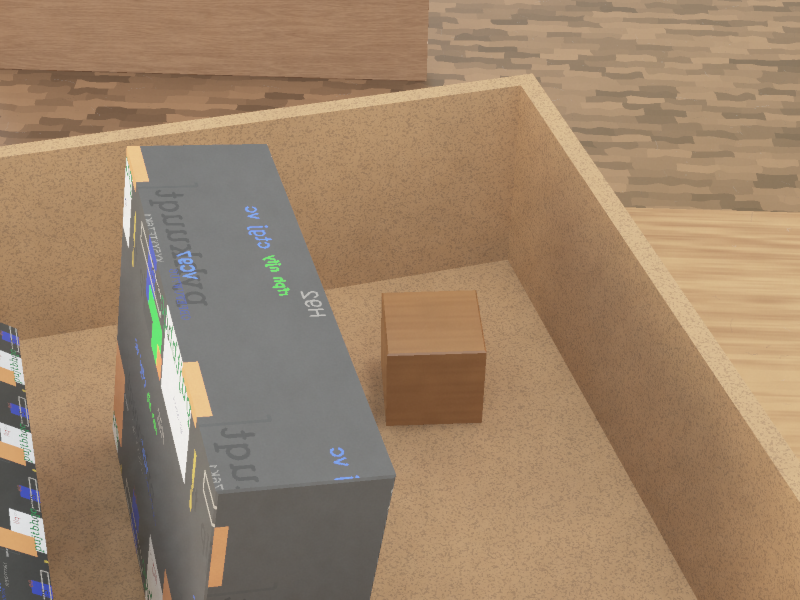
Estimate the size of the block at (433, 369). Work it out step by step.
Actual size ≈ 6.7 cm
Edge pixels: (431, 291), (435, 423)
Apparent size = √((435 − 431)² + (423 − 291)²) = 132 px
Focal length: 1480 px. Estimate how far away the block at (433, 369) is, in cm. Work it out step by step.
Distance from the camera = focal length × actual size / apparent size = 1480 × 6.7 / 132 = 75.1 cm
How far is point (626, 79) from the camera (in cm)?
263.6
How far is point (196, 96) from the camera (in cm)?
257.1
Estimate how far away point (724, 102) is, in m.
2.580
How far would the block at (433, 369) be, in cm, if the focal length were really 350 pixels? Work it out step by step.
Distance from the camera = focal length × actual size / apparent size = 350 × 6.7 / 132 = 17.8 cm
